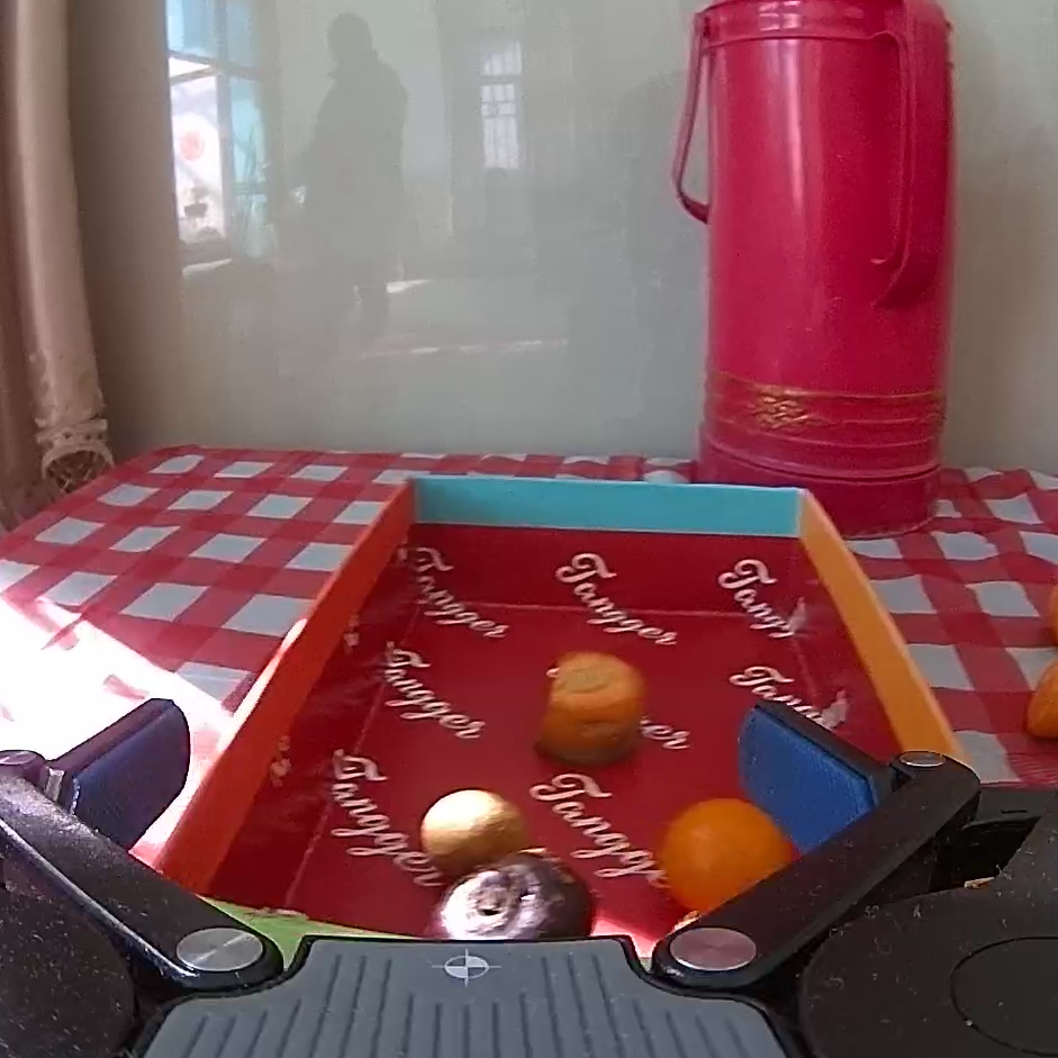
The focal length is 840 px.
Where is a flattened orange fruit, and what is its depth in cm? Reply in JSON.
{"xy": [589, 702], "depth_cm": 24.8}
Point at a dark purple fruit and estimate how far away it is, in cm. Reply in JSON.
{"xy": [507, 897], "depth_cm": 16.9}
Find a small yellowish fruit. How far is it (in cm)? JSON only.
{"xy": [471, 831], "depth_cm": 19.5}
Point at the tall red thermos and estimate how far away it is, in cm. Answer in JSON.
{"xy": [820, 214], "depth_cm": 36.8}
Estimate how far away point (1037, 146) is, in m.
0.45
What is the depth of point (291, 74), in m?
0.55
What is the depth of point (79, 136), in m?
0.60
